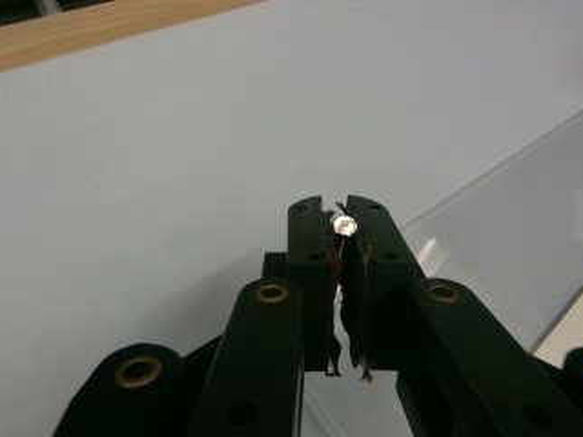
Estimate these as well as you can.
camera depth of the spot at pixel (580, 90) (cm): 23.9
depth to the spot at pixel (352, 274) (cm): 9.0
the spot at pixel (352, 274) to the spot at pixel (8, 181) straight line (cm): 16.1
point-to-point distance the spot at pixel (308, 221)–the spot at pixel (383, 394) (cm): 6.8
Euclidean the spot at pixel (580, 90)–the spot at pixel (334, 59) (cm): 15.3
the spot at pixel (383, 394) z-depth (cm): 12.7
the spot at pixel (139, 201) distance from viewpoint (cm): 16.9
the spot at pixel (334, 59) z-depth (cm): 24.1
